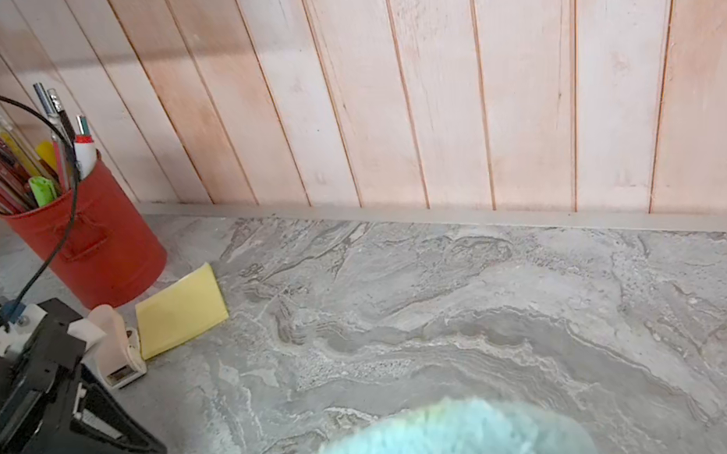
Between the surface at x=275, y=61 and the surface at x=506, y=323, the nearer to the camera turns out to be the surface at x=506, y=323.
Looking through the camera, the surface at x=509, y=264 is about 16.7 in away.
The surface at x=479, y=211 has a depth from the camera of 20.3 in.
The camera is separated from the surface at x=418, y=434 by 3.2 in.
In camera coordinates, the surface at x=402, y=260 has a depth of 18.5 in.
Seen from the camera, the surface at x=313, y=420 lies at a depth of 14.9 in.
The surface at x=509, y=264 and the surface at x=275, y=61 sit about 11.1 in from each other.
